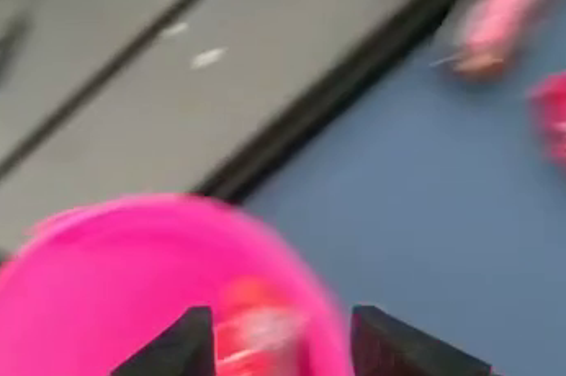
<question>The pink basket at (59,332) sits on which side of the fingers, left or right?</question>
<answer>Left.</answer>
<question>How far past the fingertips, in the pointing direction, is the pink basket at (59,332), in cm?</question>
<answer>11 centimetres.</answer>
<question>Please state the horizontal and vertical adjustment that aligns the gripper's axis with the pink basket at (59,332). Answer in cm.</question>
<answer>Left: 9 centimetres and down: 6 centimetres.</answer>
